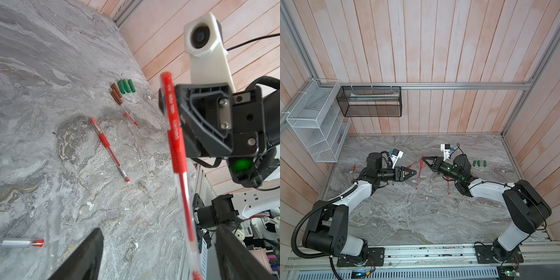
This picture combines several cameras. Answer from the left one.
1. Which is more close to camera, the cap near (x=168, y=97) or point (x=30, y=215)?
the cap near (x=168, y=97)
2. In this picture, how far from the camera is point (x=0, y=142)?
22.3 centimeters from the camera.
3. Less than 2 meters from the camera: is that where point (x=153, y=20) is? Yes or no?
Yes.
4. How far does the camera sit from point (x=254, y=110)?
14.6 centimeters, roughly.
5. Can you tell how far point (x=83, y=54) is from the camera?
The depth is 42.4 centimeters.
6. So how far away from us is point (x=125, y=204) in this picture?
It's 32.6 centimeters away.
